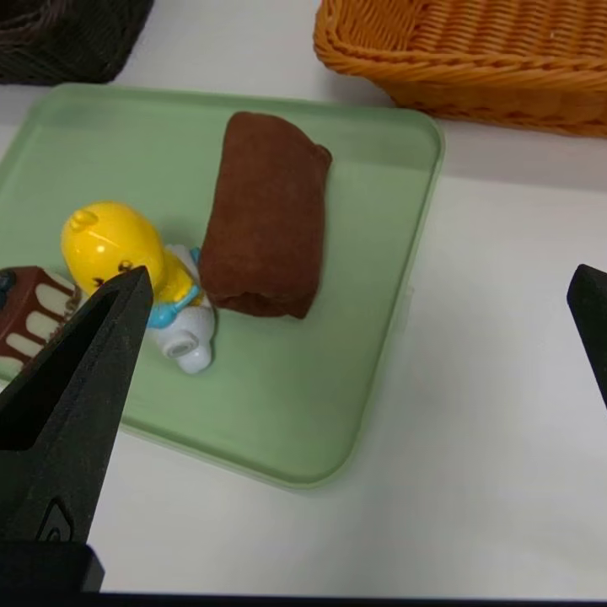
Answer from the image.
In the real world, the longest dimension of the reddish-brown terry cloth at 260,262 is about 12.5 cm.
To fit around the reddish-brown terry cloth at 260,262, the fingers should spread 7.0 cm.
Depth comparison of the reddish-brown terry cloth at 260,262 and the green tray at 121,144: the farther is the green tray.
